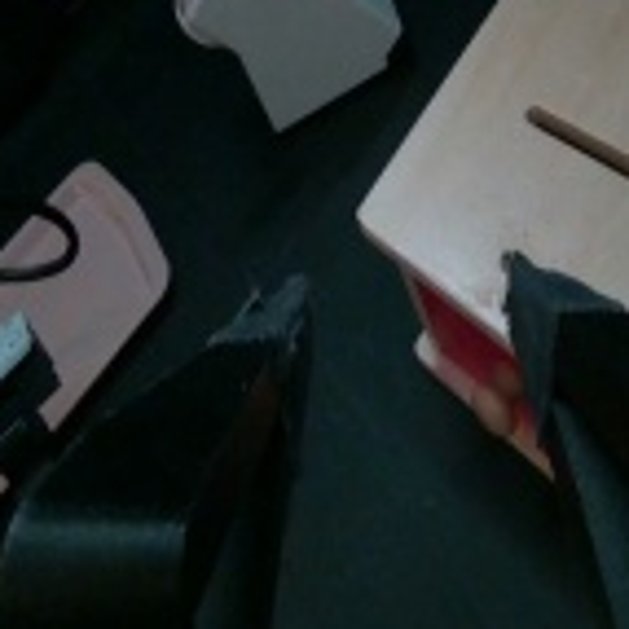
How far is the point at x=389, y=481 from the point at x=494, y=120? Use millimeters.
174 millimetres

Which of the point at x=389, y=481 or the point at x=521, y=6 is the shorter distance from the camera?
the point at x=521, y=6

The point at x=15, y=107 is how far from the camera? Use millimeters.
696 millimetres

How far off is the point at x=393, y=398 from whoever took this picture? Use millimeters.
436 millimetres

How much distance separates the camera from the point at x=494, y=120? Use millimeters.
331 millimetres

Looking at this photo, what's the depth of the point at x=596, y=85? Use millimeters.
316 millimetres

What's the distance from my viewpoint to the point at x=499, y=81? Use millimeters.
339 millimetres

